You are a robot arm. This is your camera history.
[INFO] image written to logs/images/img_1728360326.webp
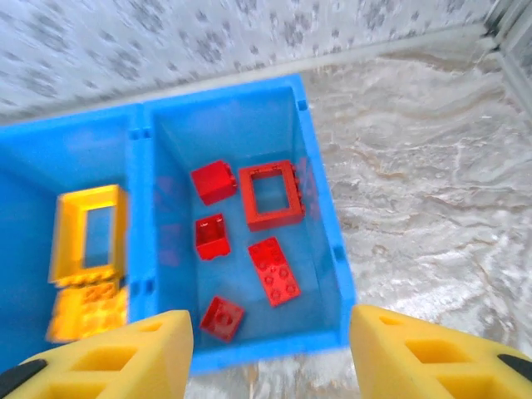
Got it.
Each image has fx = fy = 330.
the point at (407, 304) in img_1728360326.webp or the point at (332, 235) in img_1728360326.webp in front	point at (332, 235) in img_1728360326.webp
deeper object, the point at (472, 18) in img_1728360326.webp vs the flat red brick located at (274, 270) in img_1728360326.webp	point at (472, 18) in img_1728360326.webp
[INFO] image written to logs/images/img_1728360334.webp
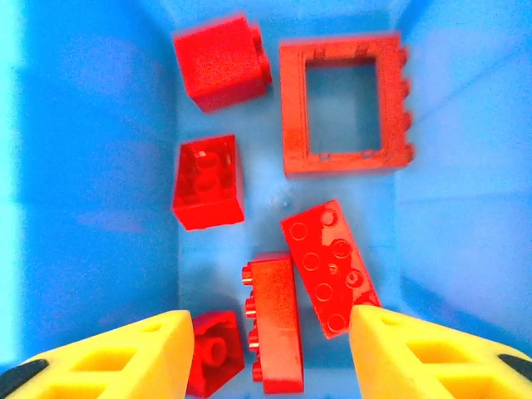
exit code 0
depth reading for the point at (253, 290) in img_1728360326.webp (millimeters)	337
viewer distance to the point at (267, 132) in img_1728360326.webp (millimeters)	349
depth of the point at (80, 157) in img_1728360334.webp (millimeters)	107
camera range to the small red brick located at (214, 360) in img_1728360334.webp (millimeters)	160
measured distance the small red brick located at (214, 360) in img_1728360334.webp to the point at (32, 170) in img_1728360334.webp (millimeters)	120
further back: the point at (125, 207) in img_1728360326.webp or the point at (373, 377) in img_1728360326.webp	point at (125, 207) in img_1728360326.webp
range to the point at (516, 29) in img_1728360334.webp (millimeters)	87
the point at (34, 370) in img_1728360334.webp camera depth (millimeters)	61
